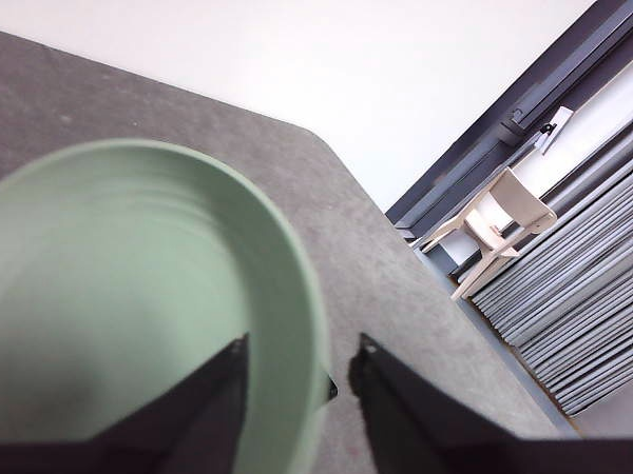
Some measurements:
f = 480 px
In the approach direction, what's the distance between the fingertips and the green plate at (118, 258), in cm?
About 11.4 centimeters.
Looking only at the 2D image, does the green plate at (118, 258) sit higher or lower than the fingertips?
Higher.
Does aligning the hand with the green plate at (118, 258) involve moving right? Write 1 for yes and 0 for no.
0
